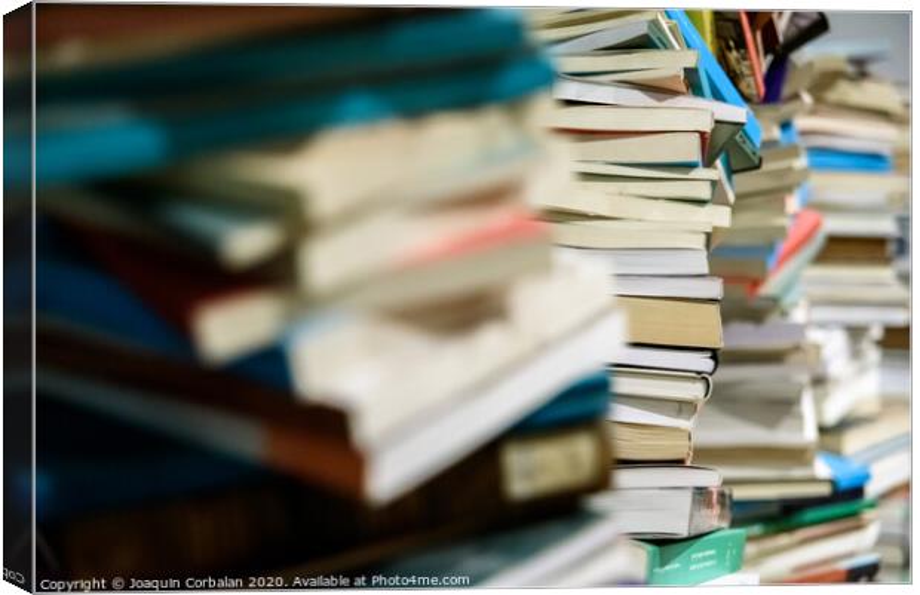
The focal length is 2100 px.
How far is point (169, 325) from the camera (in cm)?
84.1
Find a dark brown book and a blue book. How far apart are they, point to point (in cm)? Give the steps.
Dark brown book: at (334, 520), depth ≈ 91.7 cm
Blue book: at (189, 465), depth ≈ 89.7 cm
Difference in the image plane ≈ 6.6 cm
Depth difference = 91.7 - 89.7 = 2.0 cm
Straight-line distance = sqrt(difference in the image plane^2 + depth difference^2) = sqrt(6.6^2 + 2.0^2) = 6.9 cm
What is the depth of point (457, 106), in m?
0.882
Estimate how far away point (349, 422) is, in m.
0.830
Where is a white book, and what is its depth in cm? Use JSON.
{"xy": [398, 448], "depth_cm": 84.5}
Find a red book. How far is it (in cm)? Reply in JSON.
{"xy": [195, 293], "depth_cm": 82.5}
